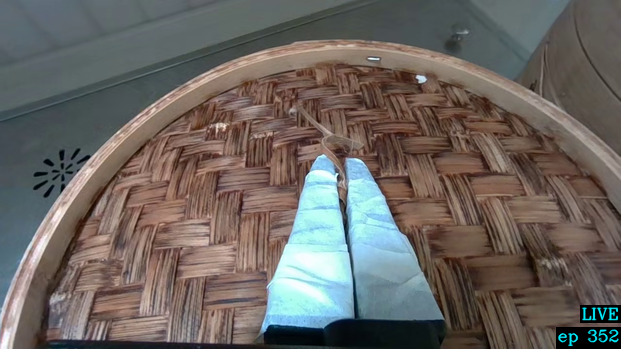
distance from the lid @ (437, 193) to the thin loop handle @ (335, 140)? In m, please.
0.055
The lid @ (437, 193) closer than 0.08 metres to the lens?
Nope
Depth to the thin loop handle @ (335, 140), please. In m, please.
0.159
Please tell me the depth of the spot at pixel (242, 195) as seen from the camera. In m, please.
0.147
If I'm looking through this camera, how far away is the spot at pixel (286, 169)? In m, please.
0.152
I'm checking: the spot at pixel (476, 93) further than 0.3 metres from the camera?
Nope
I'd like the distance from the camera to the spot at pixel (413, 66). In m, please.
0.180
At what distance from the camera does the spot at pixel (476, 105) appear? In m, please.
0.165
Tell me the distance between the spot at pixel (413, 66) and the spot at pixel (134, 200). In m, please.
0.167
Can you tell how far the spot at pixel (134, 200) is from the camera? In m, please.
0.156
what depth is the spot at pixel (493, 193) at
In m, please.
0.145
